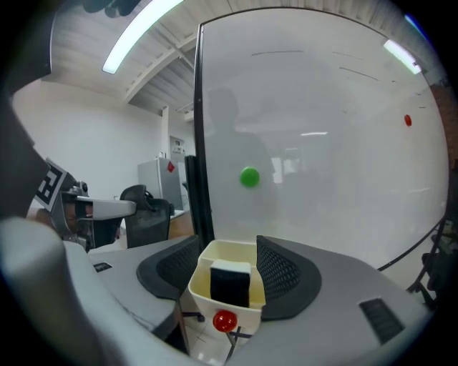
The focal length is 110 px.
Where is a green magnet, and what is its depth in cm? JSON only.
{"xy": [248, 176], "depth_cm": 19.5}
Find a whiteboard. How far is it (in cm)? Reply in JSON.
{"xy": [308, 101], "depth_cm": 15.1}
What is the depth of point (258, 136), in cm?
18.7
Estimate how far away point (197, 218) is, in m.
0.235
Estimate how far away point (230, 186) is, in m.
0.208
